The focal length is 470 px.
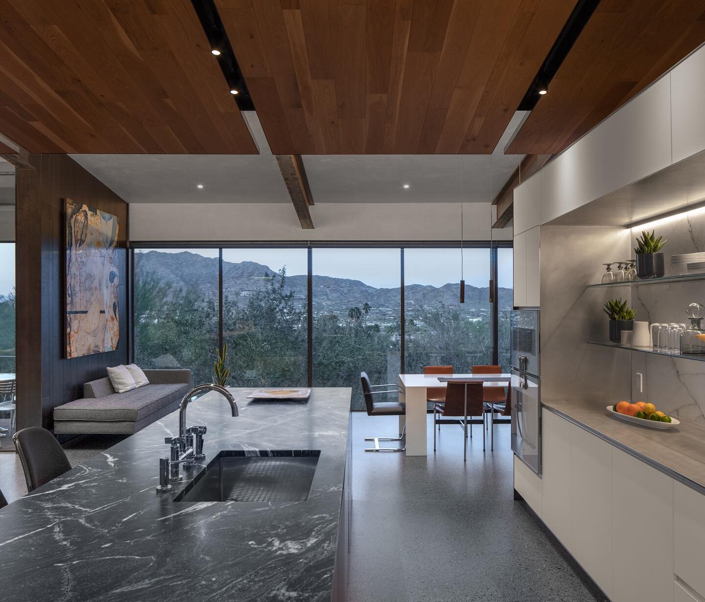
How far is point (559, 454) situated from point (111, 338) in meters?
5.81

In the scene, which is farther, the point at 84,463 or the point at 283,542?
the point at 84,463

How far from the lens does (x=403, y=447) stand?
5.07 metres

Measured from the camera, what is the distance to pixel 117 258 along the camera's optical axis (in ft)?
21.6

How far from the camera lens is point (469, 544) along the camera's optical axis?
2953 millimetres

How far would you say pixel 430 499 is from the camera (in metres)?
3.71

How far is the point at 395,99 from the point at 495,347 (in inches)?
201

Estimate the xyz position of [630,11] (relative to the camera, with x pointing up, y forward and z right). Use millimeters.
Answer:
(1169, 1895, 1123)

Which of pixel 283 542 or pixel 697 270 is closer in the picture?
pixel 283 542

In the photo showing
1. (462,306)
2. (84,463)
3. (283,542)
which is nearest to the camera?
(283,542)

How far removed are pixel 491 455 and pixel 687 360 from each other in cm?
270

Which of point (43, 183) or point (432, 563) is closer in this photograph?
point (432, 563)

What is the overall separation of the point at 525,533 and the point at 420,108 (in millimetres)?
2752

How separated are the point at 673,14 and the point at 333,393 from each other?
281 centimetres

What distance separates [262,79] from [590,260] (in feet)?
7.52

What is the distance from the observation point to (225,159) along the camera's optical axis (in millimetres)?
5477

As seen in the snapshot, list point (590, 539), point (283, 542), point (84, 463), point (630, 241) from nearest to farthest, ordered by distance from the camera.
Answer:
point (283, 542) < point (84, 463) < point (590, 539) < point (630, 241)

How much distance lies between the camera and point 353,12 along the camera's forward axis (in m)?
1.85

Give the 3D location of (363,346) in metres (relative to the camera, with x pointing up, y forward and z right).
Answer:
(-0.68, 6.97, 0.16)

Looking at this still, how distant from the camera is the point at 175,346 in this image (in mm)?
7000

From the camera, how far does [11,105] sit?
254 cm

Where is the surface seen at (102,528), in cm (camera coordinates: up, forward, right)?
(-62, 127, -68)

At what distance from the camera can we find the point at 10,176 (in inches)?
205
